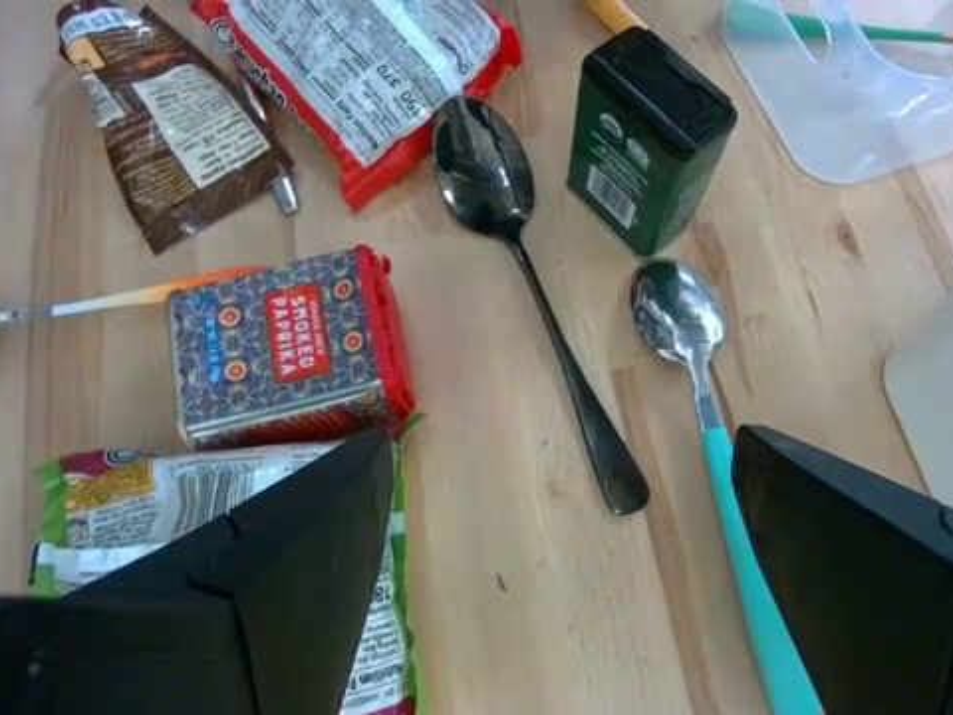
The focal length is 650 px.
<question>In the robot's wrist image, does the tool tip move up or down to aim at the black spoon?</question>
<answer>up</answer>
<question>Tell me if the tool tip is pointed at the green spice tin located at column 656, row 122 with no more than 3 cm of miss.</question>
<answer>no</answer>
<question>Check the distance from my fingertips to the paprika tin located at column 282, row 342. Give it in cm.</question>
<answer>about 16.7 cm</answer>
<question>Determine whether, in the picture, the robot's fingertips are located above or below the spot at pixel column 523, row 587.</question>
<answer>above</answer>
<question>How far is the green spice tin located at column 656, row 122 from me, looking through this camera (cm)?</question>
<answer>about 23.1 cm</answer>
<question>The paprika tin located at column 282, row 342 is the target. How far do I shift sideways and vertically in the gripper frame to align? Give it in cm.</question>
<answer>left: 9.9 cm; down: 2.5 cm</answer>
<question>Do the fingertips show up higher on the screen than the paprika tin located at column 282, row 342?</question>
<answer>no</answer>
